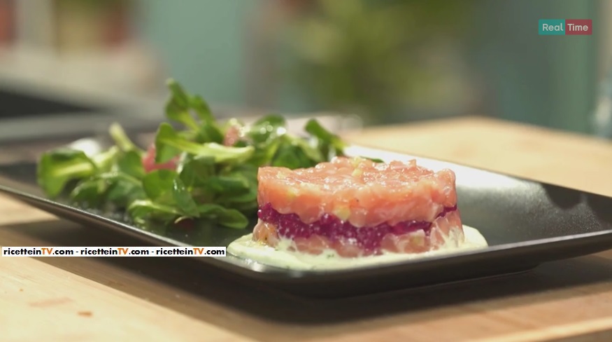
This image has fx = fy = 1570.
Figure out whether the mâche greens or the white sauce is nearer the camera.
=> The white sauce.
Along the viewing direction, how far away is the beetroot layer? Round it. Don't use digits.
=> Sixty-one centimetres.
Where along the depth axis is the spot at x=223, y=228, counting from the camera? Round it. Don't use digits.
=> Sixty-nine centimetres.
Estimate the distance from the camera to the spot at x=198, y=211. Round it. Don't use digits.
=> Sixty-nine centimetres.
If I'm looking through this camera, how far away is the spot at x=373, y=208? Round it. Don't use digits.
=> Sixty centimetres.
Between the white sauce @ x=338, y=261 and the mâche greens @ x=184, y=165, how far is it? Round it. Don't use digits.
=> Twelve centimetres.
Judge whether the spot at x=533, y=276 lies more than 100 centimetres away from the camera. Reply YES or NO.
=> NO.
